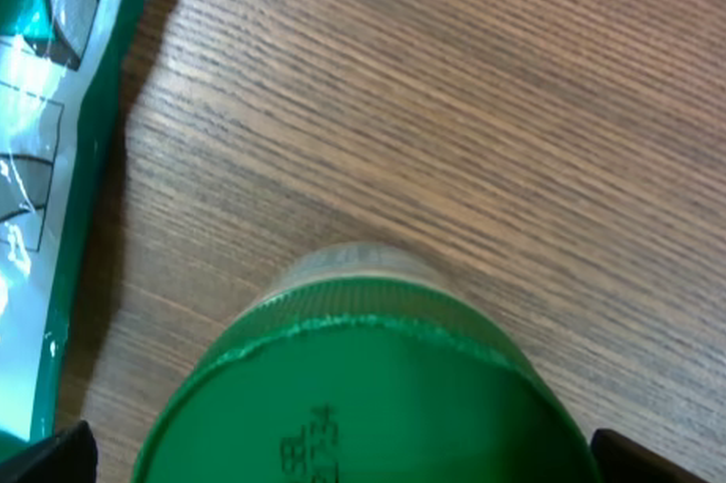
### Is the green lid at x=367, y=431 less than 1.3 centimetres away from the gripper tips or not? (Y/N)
N

